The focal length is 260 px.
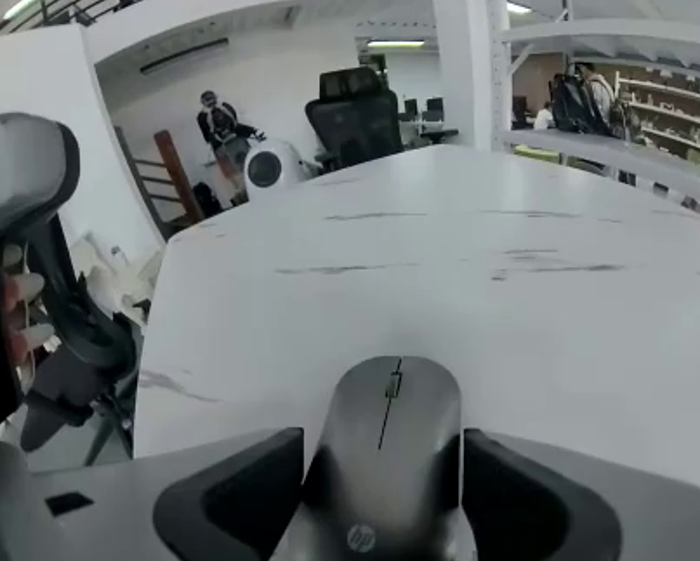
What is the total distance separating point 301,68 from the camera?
10.642 feet

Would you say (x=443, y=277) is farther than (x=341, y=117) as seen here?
No

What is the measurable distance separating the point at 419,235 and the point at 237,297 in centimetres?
18.0

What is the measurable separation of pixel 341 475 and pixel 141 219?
6.729 feet

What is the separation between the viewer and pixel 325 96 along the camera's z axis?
4.025 ft

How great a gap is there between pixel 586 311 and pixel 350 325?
15.6cm

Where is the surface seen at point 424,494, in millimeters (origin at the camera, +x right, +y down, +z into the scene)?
(21, 64, 62)

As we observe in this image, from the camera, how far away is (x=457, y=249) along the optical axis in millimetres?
214

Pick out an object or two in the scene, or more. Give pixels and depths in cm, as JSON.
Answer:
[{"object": "grey computer mouse", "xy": [384, 454], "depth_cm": 7.3}]

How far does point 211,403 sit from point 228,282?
0.466 ft

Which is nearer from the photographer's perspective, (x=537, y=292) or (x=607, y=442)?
(x=607, y=442)

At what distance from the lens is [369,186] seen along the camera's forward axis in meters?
0.415

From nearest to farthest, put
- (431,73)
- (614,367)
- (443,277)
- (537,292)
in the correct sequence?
(614,367) → (537,292) → (443,277) → (431,73)

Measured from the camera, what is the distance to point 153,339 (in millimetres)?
210

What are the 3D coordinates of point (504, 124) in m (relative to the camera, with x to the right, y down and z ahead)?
(0.635, -0.679, 0.920)

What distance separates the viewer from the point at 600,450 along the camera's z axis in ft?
0.224

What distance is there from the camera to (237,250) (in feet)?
1.037

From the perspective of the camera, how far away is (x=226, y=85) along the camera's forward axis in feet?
10.020
